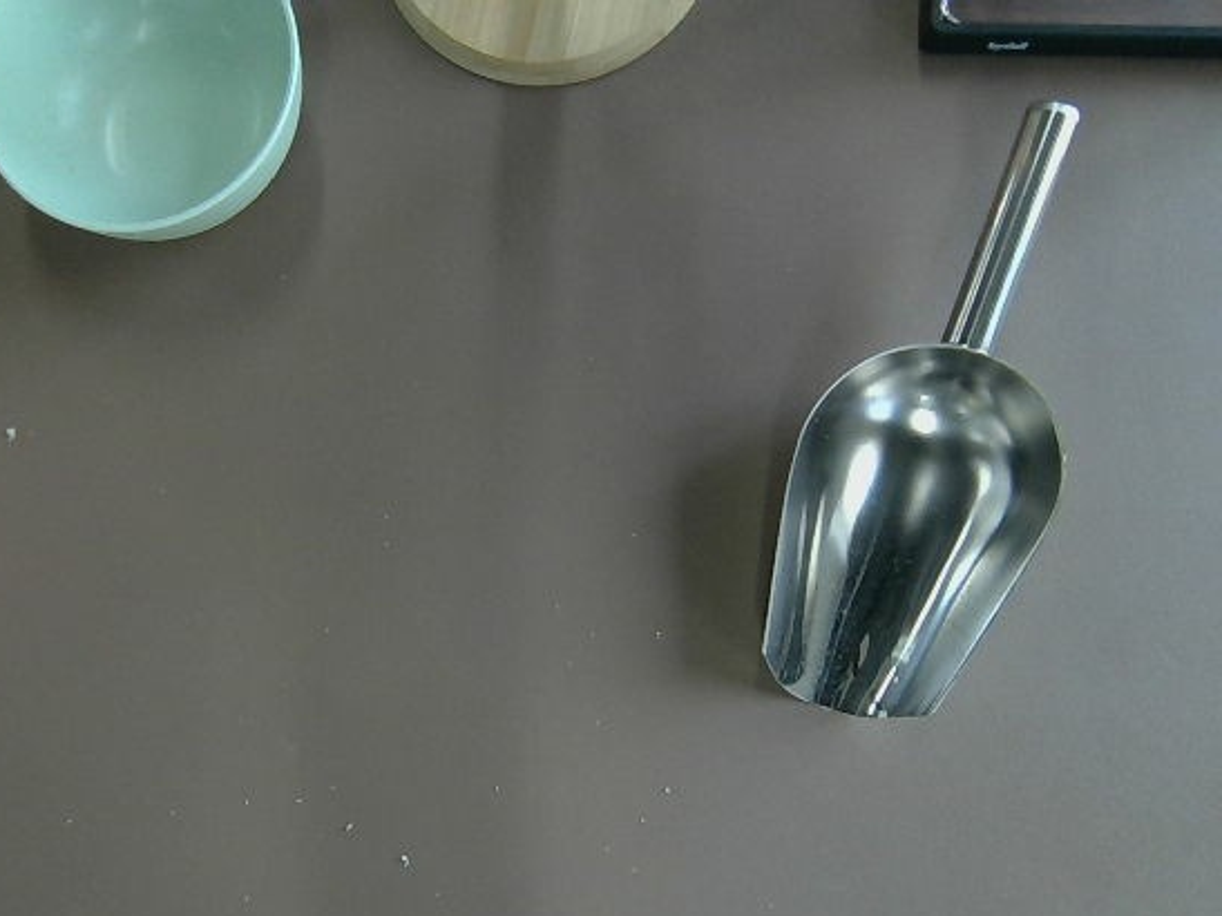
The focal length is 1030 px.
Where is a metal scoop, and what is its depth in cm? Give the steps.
Position in the image: (925, 470)
Edges: (860, 364), (1062, 465)
Apparent size = √((1062 - 860)² + (465 - 364)²) = 226 px
True size ≈ 8.2 cm
Depth = focal length × true size / apparent size = 1030 × 8.2 / 226 = 37.4 cm
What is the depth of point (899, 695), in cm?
40.1
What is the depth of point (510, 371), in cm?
44.3
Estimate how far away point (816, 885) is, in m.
0.417
